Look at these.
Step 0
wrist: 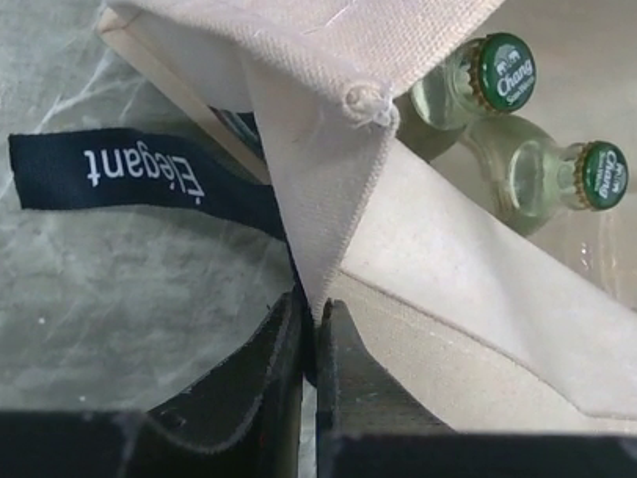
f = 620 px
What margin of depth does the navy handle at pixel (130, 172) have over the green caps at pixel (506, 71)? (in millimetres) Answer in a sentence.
The navy handle at pixel (130, 172) is 103 millimeters farther back.

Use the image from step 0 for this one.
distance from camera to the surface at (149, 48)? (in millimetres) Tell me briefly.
Roughly 312 millimeters.

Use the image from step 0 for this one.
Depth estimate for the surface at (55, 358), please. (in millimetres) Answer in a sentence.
It's about 304 millimeters away.

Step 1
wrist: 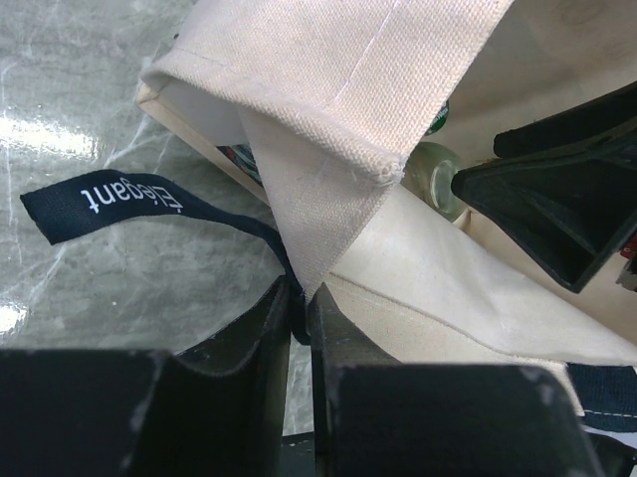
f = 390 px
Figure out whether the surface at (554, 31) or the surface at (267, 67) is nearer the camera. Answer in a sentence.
It looks like the surface at (267, 67) is nearer.

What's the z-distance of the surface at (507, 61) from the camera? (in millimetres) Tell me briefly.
Roughly 267 millimeters from the viewpoint.

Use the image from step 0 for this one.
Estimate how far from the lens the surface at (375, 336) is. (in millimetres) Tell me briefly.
Maybe 166 millimeters.

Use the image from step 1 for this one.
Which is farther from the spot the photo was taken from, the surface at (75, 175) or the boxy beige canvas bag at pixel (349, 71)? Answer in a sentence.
The surface at (75, 175) sits farther back.

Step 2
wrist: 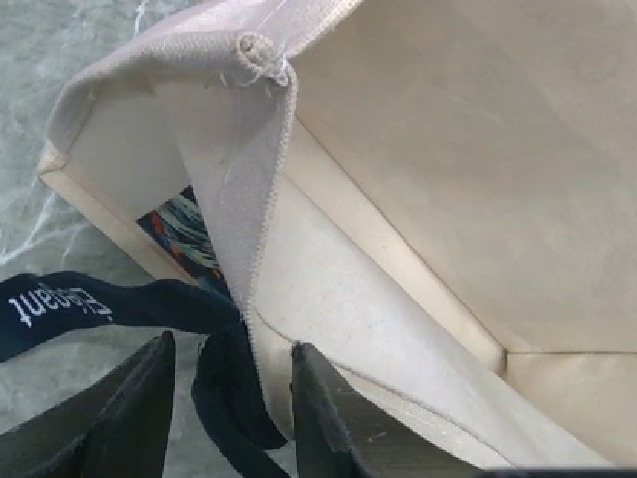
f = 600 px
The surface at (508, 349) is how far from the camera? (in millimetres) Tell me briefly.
About 440 millimeters.

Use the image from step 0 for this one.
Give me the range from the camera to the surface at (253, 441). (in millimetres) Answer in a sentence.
The camera is 70 millimeters from the surface at (253, 441).

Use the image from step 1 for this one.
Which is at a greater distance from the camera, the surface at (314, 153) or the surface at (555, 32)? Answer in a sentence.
I think the surface at (555, 32).

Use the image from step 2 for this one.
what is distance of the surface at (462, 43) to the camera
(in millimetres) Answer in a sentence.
That's 273 millimeters.

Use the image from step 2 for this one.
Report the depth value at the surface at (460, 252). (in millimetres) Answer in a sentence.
The camera is 406 millimeters from the surface at (460, 252).

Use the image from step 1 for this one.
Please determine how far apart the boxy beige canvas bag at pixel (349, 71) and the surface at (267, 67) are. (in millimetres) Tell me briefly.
Best guess: 25 millimeters.

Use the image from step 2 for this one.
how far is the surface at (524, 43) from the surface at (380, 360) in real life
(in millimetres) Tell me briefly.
Approximately 159 millimeters.

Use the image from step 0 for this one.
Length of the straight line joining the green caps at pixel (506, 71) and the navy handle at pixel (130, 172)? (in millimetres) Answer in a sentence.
I get 189 millimeters.

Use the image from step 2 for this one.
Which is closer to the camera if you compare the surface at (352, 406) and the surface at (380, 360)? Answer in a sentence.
The surface at (352, 406) is in front.

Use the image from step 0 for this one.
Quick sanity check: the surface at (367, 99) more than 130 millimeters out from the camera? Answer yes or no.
No.

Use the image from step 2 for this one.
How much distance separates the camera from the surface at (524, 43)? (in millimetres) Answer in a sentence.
The surface at (524, 43) sits about 260 millimeters away.

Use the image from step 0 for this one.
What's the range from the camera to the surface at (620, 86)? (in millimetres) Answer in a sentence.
It's 330 millimeters away.

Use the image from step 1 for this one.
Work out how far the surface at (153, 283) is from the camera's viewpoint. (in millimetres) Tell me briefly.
Depth: 287 millimeters.

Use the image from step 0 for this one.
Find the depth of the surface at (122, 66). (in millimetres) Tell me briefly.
About 309 millimeters.

